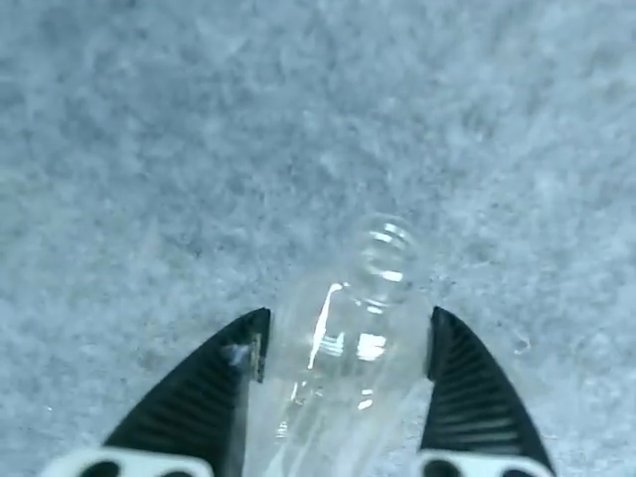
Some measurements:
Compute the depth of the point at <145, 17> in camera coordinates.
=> Around 9.7 cm.
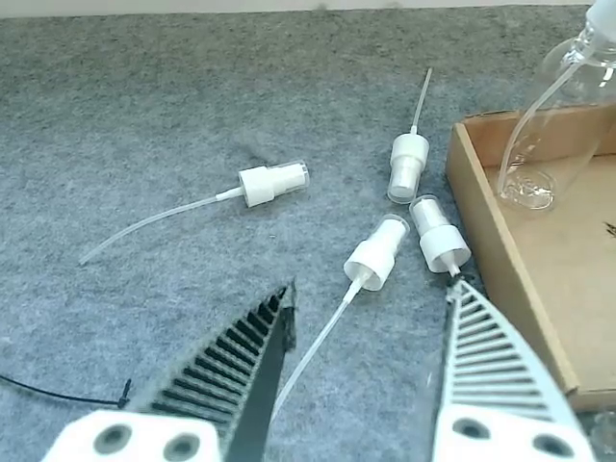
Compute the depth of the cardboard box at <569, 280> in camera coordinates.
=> Around 23.2 cm.
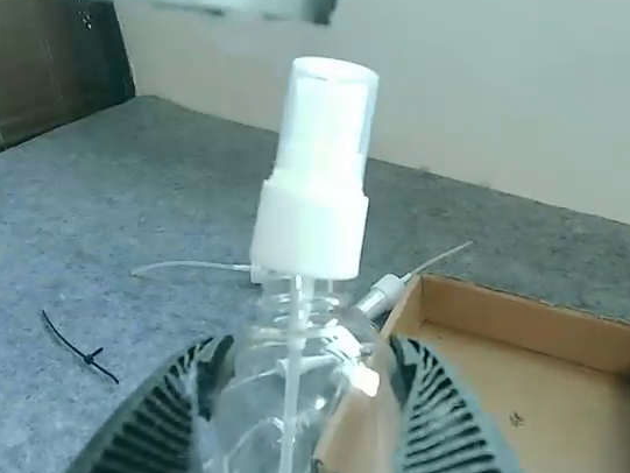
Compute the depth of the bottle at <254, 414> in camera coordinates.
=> Around 10.4 cm.
